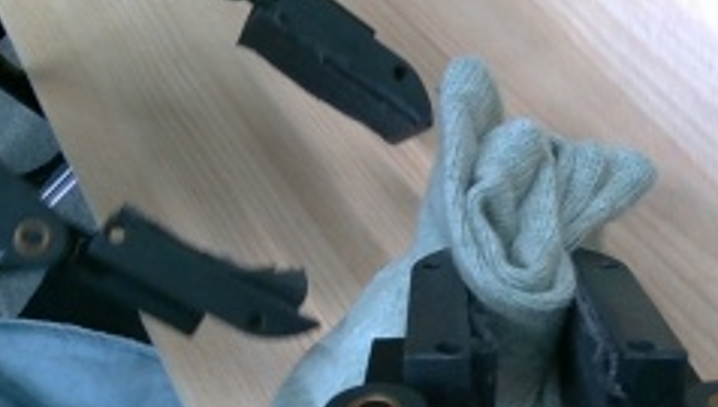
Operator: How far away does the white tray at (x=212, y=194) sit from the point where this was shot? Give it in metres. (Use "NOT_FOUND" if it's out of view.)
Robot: NOT_FOUND
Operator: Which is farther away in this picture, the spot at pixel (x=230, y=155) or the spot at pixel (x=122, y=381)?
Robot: the spot at pixel (x=122, y=381)
